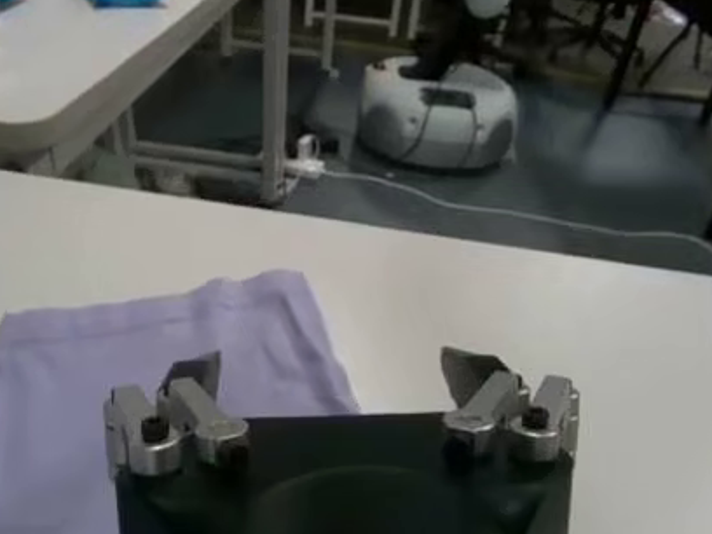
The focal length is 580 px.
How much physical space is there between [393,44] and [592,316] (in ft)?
10.33

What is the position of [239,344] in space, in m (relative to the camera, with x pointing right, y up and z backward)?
(-0.056, -0.037, -0.277)

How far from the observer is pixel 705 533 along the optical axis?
22.3 cm

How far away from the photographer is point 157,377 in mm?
256

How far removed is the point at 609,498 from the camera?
23.2 centimetres

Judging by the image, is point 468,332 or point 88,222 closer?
point 468,332

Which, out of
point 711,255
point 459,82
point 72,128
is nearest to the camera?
point 72,128

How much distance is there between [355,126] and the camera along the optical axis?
2.35 meters

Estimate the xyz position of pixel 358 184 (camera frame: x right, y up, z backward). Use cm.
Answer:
(0.7, 28.5, -200.4)

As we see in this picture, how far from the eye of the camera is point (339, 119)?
7.789 feet

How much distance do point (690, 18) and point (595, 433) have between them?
2333mm

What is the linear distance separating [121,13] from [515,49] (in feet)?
9.78

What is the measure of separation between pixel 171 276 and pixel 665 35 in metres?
4.18

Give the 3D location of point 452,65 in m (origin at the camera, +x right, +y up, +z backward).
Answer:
(0.349, 0.729, -2.112)

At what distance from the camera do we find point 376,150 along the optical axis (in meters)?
2.13

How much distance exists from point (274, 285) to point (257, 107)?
223.4cm

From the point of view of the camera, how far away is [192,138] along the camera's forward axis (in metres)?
2.15

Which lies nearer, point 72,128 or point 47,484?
point 47,484

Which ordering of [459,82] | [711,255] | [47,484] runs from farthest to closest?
[459,82] > [711,255] > [47,484]

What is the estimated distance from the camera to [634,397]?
0.905 feet

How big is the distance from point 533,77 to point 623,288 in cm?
297.6

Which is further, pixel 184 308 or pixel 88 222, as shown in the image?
pixel 88 222

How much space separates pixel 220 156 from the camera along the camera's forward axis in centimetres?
197.9
